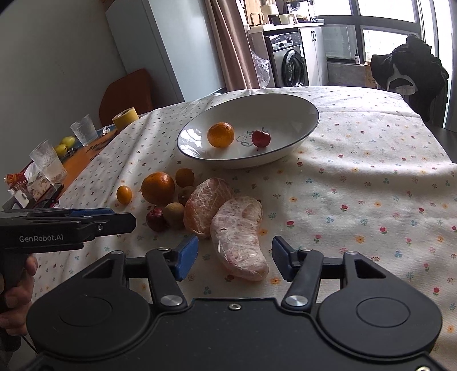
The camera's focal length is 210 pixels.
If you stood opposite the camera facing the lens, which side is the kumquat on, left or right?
Right

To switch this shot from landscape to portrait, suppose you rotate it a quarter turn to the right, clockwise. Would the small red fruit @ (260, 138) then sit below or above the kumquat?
Below

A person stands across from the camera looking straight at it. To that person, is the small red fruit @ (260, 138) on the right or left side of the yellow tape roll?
Left

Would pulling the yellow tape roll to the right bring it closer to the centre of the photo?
Yes

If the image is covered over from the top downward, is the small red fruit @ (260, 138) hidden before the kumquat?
Yes

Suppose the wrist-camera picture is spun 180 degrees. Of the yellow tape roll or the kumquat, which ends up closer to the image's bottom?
The yellow tape roll

